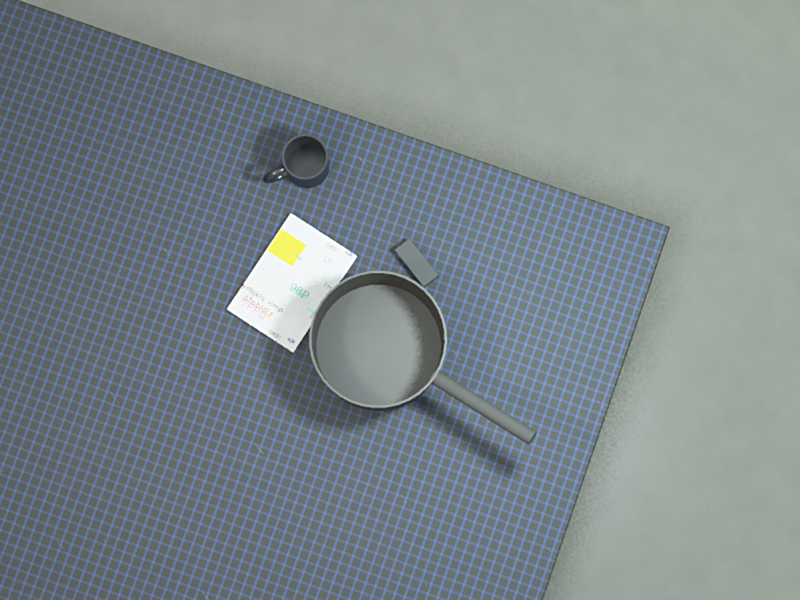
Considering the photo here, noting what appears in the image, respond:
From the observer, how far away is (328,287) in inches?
120.20

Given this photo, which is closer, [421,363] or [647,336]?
[421,363]

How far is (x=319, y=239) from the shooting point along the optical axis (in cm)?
306.2

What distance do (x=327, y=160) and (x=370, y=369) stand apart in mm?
320

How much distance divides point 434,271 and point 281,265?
231 mm

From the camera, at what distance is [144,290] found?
3.06m

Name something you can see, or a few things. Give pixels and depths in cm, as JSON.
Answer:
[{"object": "pot", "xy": [389, 347], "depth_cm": 304.8}, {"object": "book", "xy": [291, 282], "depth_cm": 305.4}]

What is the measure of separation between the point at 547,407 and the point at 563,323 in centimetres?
12.9

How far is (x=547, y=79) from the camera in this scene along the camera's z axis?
3.85 meters

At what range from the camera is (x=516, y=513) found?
3022 mm

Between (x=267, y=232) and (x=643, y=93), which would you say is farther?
(x=643, y=93)

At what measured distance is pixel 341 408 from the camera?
9.975ft

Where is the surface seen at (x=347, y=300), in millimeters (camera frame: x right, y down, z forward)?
(-79, 1, 3056)

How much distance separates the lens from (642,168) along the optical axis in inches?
150.80

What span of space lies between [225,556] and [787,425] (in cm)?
124.9

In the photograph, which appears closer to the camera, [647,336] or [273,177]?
[273,177]

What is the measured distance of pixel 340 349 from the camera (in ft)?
10.00

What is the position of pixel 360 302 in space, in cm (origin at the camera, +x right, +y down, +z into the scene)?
(-6.0, 0.4, 305.6)
